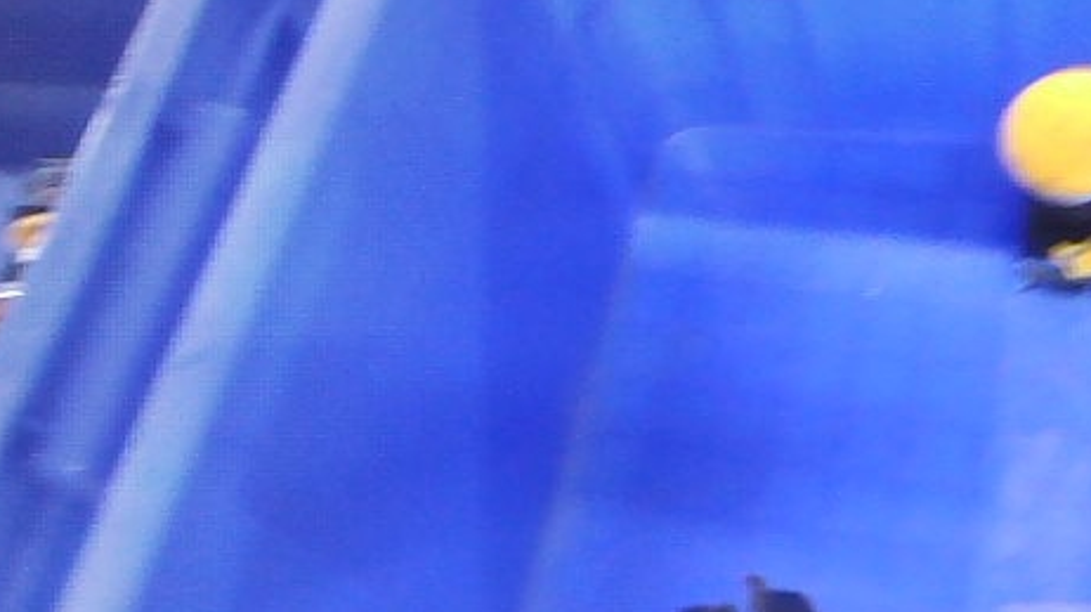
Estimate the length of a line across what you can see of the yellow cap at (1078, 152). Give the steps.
True size ≈ 3.9 cm
Edges: (1078, 67), (1078, 202)
Size in the image = 202 − 67 = 135 px
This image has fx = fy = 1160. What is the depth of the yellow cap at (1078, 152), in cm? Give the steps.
Distance from the camera = focal length × true size ÷ size in the image = 1160 × 3.9 ÷ 135 = 33.5 cm
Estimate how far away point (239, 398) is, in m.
0.251
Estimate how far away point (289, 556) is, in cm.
26.9
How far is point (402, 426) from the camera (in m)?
0.305
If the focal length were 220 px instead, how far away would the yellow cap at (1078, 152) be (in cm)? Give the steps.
Distance from the camera = focal length × true size ÷ size in the image = 220 × 3.9 ÷ 135 = 6.4 cm
